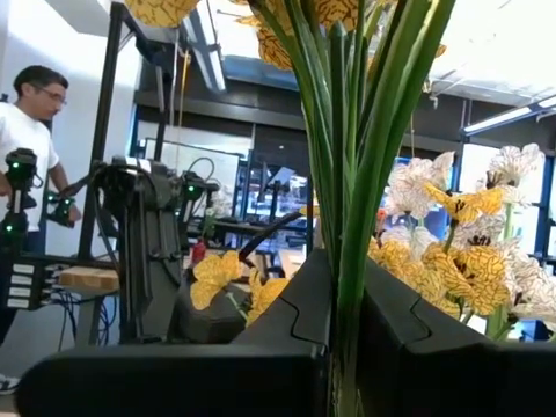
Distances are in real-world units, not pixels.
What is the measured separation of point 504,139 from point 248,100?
315.5cm

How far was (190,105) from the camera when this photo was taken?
14.794ft

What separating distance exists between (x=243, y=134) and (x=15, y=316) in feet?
10.851

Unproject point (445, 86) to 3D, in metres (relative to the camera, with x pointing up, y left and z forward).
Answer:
(1.534, -2.102, 4.528)

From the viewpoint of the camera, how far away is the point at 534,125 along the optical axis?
14.218ft

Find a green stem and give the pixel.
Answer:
(348, 220)

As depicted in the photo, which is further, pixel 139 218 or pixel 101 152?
pixel 101 152

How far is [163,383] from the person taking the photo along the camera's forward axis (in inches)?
1.38

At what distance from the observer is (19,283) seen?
148.2 cm

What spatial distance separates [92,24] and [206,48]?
1.723 meters

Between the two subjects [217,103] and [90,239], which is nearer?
[90,239]

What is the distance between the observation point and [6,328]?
1.546 metres

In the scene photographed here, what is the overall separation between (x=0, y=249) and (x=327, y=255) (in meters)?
1.791

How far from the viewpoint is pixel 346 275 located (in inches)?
3.29

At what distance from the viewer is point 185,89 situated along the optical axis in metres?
4.516

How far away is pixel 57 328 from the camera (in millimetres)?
1536

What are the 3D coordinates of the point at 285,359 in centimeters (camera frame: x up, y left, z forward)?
(-1.4, -0.1, 3.5)
